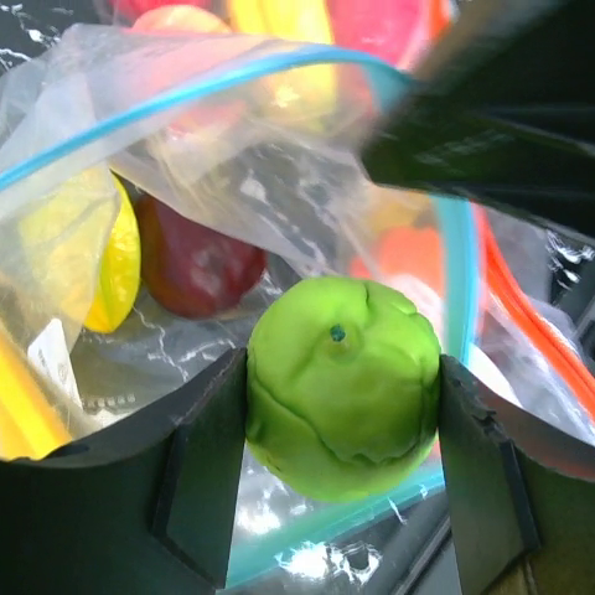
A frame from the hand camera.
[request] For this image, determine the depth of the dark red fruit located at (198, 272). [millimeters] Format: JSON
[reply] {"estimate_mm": 275}
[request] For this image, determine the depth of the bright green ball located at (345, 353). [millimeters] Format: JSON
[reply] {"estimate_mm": 112}
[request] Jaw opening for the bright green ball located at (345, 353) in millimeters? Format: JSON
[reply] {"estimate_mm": 47}
